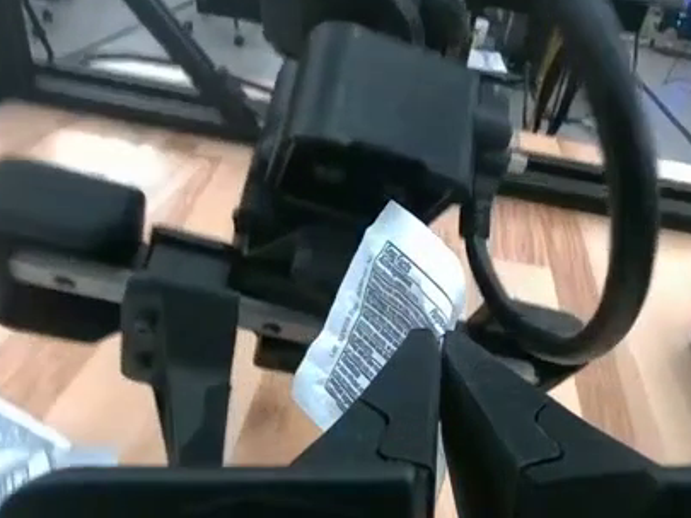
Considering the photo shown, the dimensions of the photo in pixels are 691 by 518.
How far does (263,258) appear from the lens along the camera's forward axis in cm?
17.8

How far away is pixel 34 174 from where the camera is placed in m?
0.162

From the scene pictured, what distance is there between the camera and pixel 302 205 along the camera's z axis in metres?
0.169

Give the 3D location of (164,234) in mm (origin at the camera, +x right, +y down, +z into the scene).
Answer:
(-54, -8, 171)

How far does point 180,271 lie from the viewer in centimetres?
16.8

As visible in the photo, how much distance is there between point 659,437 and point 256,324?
0.785ft

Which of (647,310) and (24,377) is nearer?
(24,377)

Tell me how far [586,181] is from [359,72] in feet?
1.441

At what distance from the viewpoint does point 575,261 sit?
424 millimetres

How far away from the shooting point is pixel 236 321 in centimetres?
16.2

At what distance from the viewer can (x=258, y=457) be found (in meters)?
0.256

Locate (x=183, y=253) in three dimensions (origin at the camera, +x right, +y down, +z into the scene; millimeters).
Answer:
(-49, -2, 173)

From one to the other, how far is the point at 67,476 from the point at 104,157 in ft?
1.566

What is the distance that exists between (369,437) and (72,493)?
35 mm

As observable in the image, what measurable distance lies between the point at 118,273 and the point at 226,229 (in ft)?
0.777

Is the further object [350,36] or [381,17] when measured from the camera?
[381,17]

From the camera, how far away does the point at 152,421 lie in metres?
0.265

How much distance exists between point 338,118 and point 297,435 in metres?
0.177

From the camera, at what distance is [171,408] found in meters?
0.149

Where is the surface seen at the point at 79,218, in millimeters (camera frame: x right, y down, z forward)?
(-74, -11, 159)

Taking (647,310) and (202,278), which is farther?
(647,310)

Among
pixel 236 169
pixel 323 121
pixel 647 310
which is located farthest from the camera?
pixel 236 169

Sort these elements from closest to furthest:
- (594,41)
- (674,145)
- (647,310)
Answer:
(594,41), (647,310), (674,145)
